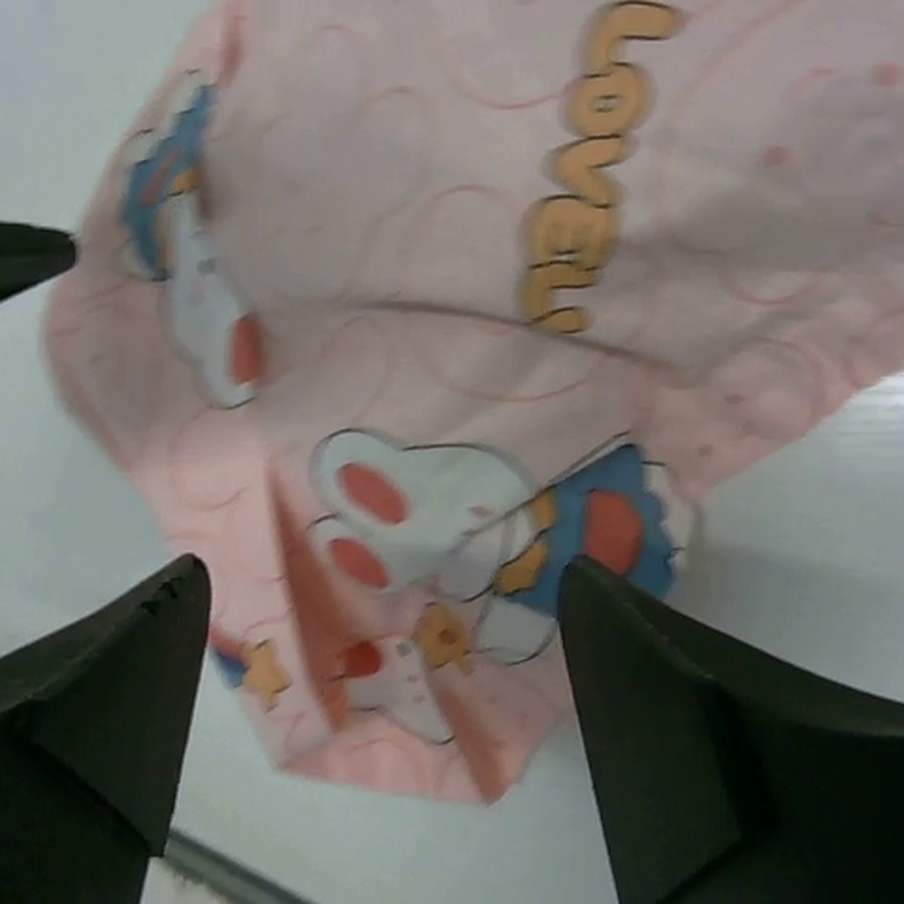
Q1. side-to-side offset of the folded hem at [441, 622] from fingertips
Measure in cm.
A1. Right by 1.9cm.

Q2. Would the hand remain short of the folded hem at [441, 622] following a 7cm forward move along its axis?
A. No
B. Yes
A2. A

